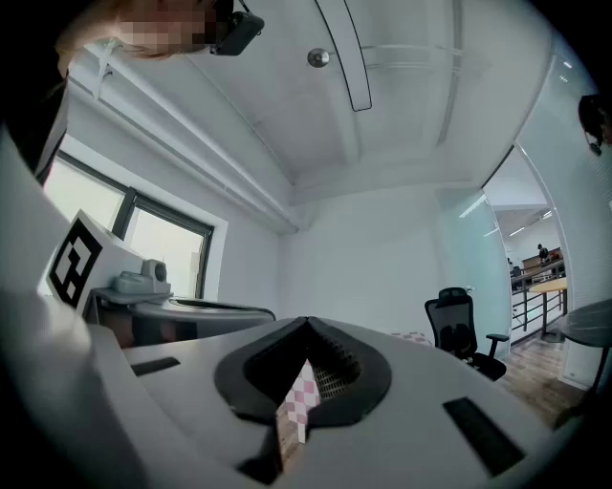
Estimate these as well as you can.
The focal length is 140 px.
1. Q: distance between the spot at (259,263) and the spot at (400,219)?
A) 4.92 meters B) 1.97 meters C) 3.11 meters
B
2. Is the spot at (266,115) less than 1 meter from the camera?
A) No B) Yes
A
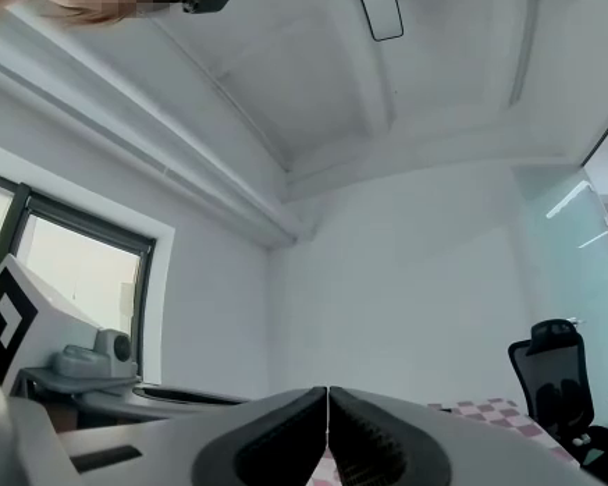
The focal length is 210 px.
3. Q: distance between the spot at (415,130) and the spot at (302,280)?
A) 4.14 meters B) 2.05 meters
B
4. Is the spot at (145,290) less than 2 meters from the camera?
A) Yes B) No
A
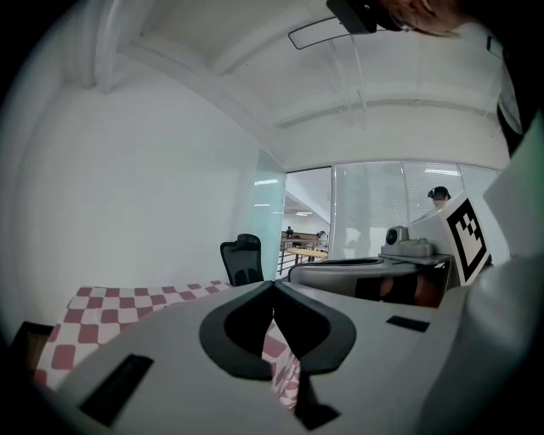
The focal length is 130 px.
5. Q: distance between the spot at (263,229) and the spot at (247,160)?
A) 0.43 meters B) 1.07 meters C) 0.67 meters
B
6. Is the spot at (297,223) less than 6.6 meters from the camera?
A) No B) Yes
B
